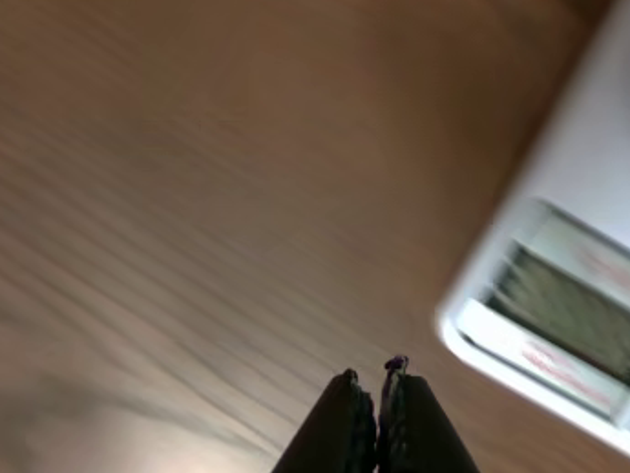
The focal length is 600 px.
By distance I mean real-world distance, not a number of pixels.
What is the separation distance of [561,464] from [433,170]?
12.1cm

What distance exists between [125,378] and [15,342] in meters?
0.042

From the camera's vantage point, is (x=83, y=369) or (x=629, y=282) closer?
(x=629, y=282)

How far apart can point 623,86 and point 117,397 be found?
8.24 inches

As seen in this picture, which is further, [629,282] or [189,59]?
[189,59]

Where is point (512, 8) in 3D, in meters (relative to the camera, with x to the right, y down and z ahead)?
(0.073, -0.084, 0.208)

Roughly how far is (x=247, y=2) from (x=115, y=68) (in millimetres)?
53

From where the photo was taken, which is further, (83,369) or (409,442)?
(83,369)

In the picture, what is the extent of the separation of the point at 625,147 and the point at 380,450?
153 mm

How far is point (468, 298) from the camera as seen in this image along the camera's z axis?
200 mm

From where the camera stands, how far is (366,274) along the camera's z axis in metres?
0.219

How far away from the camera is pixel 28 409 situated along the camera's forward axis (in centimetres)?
23.2

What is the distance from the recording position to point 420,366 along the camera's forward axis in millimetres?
220

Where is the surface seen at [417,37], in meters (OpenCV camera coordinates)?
(0.038, -0.073, 0.211)

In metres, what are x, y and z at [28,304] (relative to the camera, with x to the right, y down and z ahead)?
(-0.103, 0.024, 0.229)

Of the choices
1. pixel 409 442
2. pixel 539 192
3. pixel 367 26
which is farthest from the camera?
pixel 367 26

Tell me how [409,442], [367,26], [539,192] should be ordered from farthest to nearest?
[367,26]
[539,192]
[409,442]

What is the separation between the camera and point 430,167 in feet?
0.702

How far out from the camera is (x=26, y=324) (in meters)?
0.230

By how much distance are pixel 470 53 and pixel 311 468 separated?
18.0 centimetres

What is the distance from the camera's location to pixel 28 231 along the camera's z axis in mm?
227

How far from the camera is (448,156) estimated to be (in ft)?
0.700

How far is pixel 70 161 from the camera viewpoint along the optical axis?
0.735 feet
